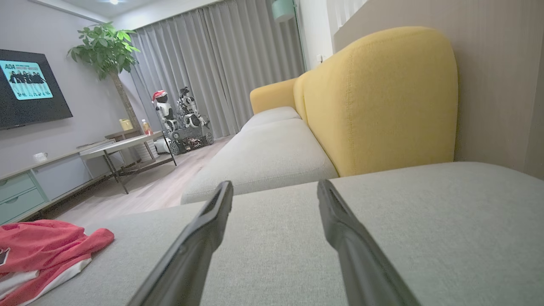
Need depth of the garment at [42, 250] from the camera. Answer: It's about 0.340 m away.
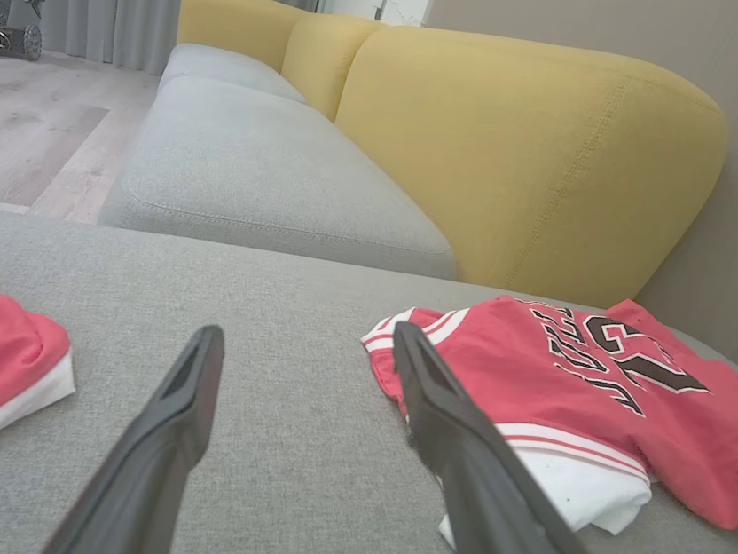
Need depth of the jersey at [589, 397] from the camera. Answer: It's about 0.306 m away.
